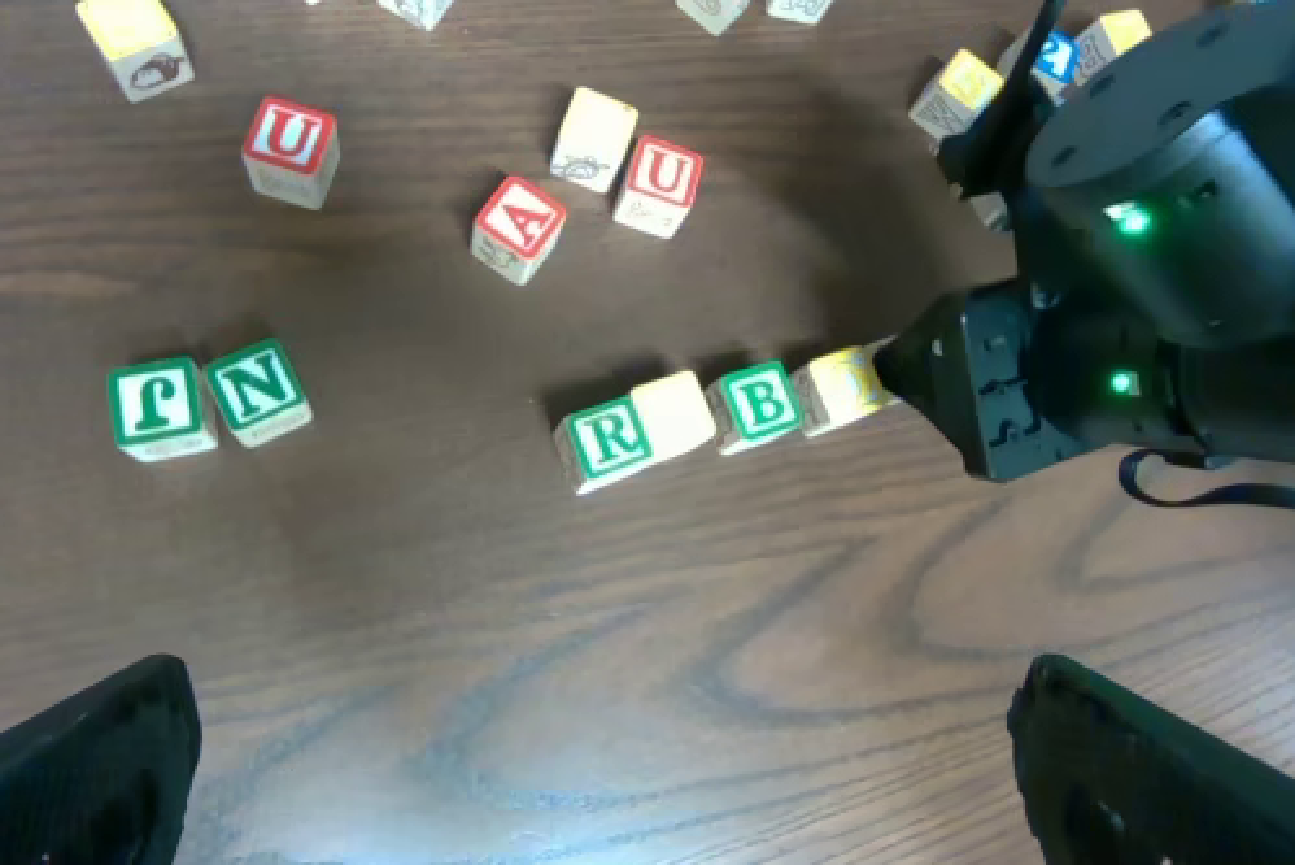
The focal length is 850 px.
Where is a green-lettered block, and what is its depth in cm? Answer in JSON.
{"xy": [255, 383], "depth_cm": 31.7}
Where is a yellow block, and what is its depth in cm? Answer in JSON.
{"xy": [128, 19], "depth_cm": 34.2}
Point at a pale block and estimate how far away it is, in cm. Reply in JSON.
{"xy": [600, 120], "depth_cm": 37.6}
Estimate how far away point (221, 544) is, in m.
0.33
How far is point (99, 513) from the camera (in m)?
0.32
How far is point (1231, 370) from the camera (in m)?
0.22
